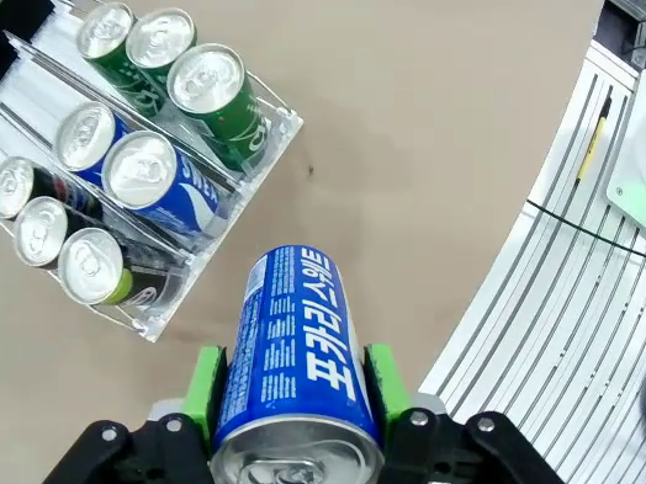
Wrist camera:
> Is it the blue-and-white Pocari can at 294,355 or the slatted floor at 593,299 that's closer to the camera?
Looks like the blue-and-white Pocari can.
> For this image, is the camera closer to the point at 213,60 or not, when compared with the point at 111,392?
Yes.
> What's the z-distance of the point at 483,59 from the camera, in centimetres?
Close to 41.0 cm.
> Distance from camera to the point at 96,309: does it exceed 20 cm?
Yes.
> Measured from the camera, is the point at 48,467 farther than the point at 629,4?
No.
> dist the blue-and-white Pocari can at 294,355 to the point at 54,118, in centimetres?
Approximately 44.8 cm.
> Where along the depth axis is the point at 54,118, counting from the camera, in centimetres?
The camera is 42.0 cm from the point at 54,118.
